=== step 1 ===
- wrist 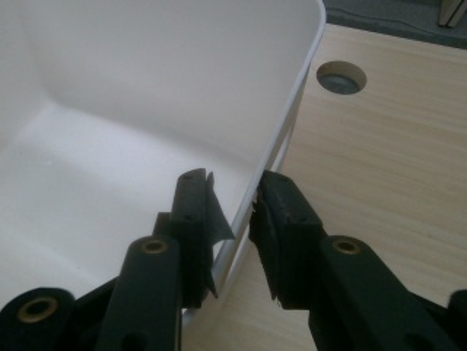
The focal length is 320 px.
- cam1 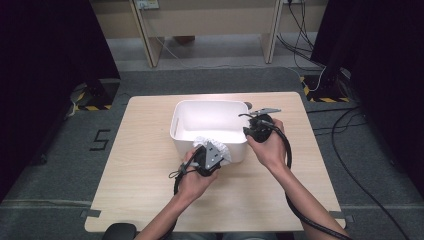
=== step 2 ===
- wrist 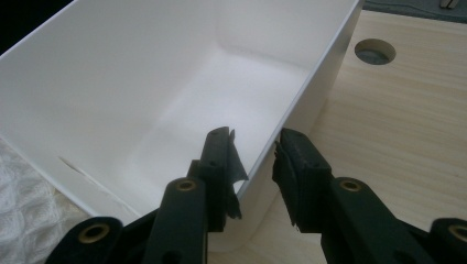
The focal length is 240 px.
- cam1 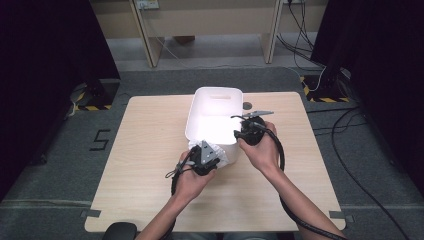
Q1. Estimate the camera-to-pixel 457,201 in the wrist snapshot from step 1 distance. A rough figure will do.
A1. Roughly 265 mm.

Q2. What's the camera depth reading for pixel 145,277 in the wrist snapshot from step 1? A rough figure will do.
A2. Roughly 59 mm.

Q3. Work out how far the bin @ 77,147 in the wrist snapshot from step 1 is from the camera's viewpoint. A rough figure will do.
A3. Roughly 272 mm.

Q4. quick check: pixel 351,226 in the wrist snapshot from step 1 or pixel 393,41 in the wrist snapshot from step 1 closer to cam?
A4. Pixel 351,226 in the wrist snapshot from step 1.

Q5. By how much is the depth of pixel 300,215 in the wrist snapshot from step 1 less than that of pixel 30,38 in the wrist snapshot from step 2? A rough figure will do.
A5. 106 mm.

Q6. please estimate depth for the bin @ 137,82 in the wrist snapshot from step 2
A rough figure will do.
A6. Roughly 262 mm.

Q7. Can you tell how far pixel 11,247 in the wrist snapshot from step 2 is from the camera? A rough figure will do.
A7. Roughly 231 mm.

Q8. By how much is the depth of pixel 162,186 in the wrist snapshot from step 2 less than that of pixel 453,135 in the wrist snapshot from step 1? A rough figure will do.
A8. 54 mm.

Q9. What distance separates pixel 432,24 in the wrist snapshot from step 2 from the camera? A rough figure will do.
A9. Roughly 320 mm.

